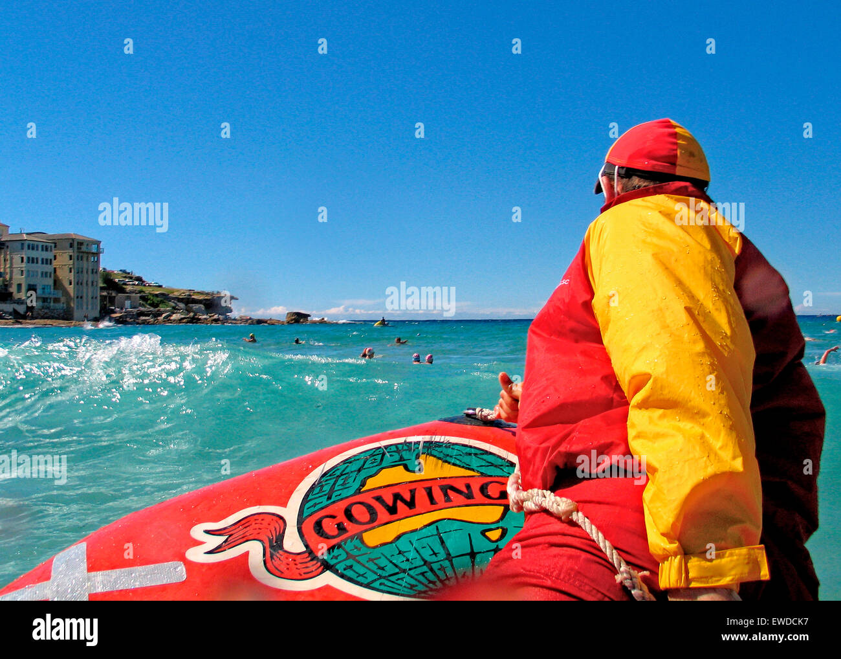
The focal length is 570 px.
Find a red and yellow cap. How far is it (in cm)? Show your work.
Location: (659, 151)
Edges: (611, 147), (706, 156)
Size in the image = sqrt((706 - 611)**2 + (156 - 147)**2) = 95 px
Real size ~ 17.6 cm
Distance from the camera = focal length * real size / size in the image = 570 * 17.6 / 95 = 105.6 cm
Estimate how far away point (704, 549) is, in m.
0.79
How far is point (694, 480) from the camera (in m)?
0.79
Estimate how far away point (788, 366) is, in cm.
101.2
